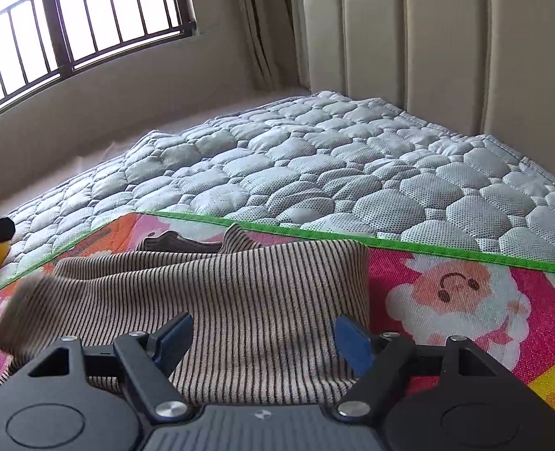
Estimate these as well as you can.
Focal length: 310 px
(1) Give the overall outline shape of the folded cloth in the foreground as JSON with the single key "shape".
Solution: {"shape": "roughly rectangular"}
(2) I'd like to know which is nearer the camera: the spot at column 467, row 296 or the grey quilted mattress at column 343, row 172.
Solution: the spot at column 467, row 296
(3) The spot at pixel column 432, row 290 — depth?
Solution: 8.5 in
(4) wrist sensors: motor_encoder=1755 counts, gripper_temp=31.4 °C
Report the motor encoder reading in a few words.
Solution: 1755 counts
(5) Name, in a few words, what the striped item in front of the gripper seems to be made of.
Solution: Soft knitted or woven fabric
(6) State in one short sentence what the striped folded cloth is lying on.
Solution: The striped cloth is lying on a colourful patterned fabric with a green edge.
